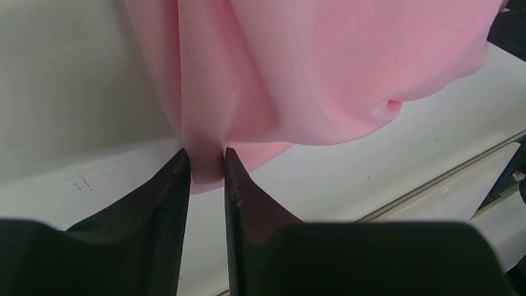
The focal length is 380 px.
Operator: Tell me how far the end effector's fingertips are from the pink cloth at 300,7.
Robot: 2.6 inches
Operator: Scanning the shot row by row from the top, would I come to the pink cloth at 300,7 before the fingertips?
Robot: yes
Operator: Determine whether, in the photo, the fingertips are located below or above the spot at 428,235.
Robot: above
